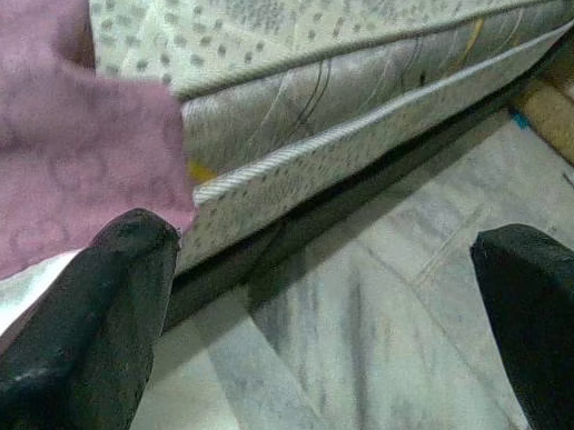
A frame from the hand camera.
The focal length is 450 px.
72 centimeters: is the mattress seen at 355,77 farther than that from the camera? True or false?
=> False
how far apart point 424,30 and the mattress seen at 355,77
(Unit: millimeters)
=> 127 millimeters
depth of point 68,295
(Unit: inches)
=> 2.5 inches
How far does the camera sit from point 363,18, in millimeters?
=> 400 millimeters
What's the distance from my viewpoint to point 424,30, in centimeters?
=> 45.4 centimeters
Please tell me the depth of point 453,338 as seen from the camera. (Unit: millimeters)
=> 846 millimeters
